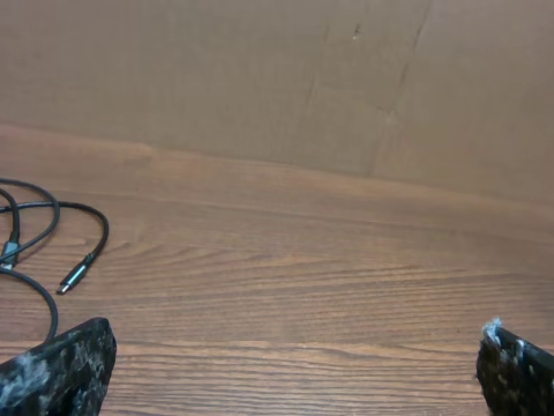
Input: Tell me whether the jaws would still fall short of the small plug @ (77, 273) once pushed 0.09 m along their axis. (yes/no)
Output: yes
Input: How much lateral travel brings the tool tip in line with the small plug @ (77, 273)?
Output: left 0.187 m
